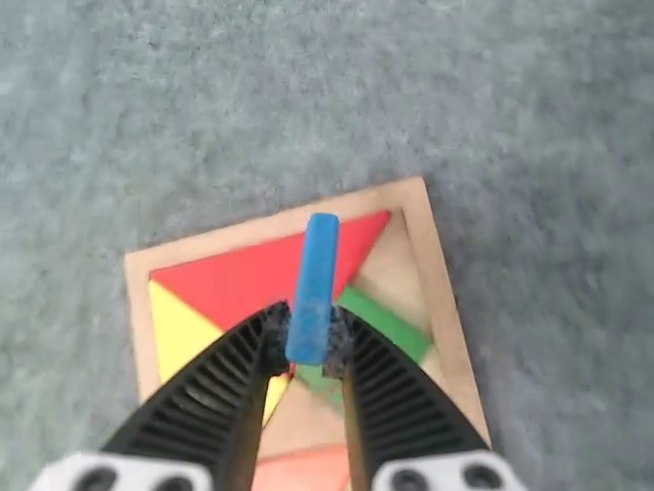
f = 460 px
Which is the far one, pixel [60, 162] or the tray at [440, 276]? Pixel [60, 162]
I'd like the distance from the camera to pixel [613, 20]. A rough figure will do. 17 cm
Depth ordering question: pixel [55, 44] in front of pixel [229, 218] relative to the camera? No
